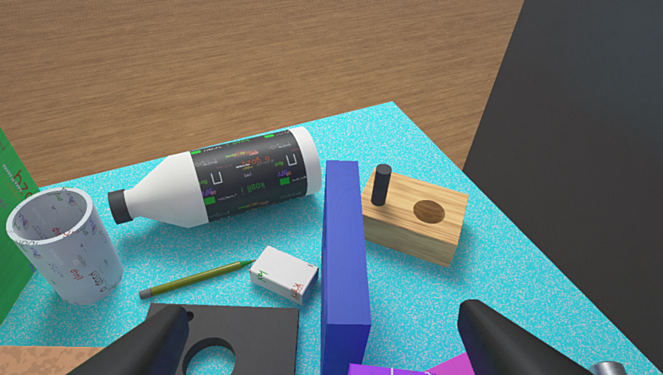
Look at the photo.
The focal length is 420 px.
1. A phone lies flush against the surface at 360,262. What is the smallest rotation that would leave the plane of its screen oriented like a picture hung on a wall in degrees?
90
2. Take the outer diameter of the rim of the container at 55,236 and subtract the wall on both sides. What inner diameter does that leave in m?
0.048
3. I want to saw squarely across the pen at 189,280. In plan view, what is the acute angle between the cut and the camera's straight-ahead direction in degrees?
23
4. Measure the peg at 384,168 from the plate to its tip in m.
0.041
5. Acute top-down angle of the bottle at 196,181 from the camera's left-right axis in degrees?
24
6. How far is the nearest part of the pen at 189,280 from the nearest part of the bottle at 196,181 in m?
0.045
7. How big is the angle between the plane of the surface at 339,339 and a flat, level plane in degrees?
90
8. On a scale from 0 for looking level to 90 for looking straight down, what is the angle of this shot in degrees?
45
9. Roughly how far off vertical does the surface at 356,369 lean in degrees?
89
